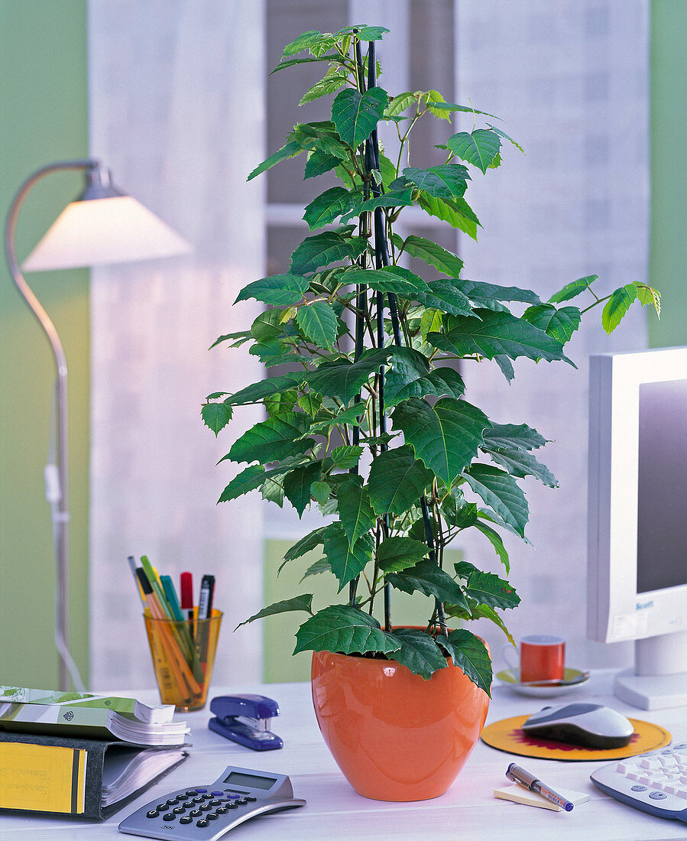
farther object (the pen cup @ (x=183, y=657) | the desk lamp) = desk lamp
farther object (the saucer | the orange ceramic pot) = saucer
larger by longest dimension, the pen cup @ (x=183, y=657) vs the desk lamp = desk lamp
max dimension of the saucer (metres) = 0.1
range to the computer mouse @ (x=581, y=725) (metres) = 1.5
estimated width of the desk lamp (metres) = 0.3
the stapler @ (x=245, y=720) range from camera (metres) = 1.5
